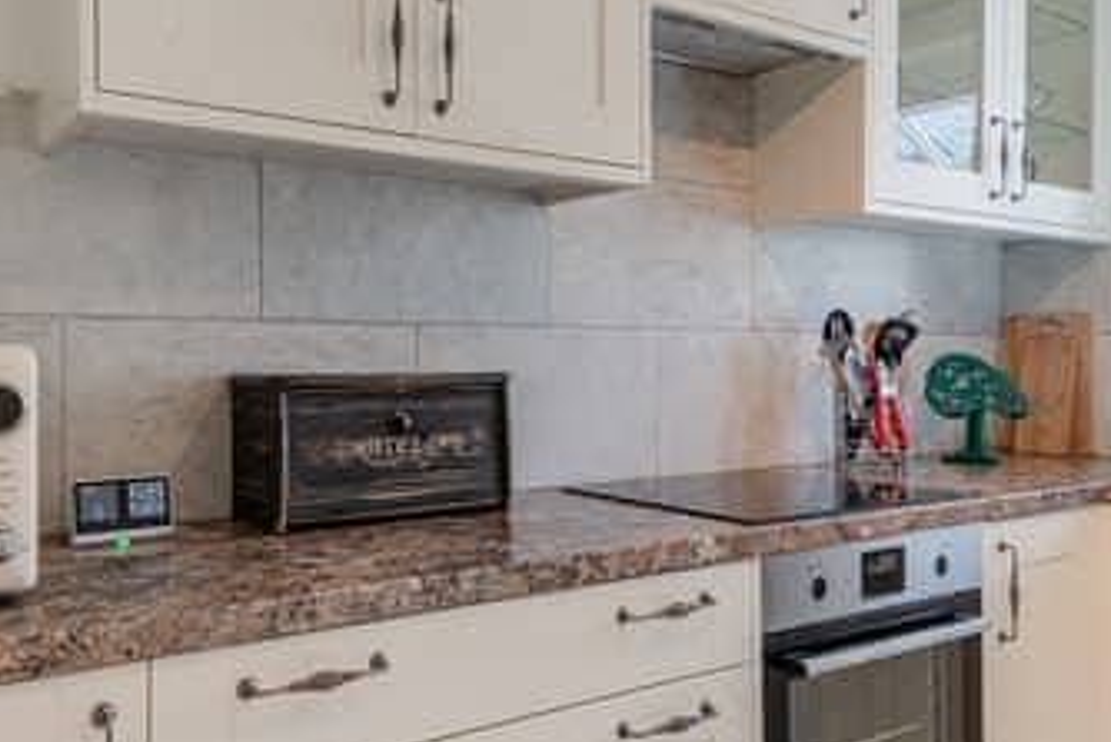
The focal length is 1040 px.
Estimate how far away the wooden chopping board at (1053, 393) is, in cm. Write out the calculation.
Edge pixels: (1047, 312), (1047, 458)
Actual size ~ 37.0 cm
Size in the image = 458 - 312 = 146 px
Depth = focal length * actual size / size in the image = 1040 * 37.0 / 146 = 263.6 cm
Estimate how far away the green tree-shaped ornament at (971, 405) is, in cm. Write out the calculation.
Edge pixels: (973, 353), (973, 465)
Actual size ~ 25.4 cm
Size in the image = 465 - 353 = 112 px
Depth = focal length * actual size / size in the image = 1040 * 25.4 / 112 = 235.9 cm
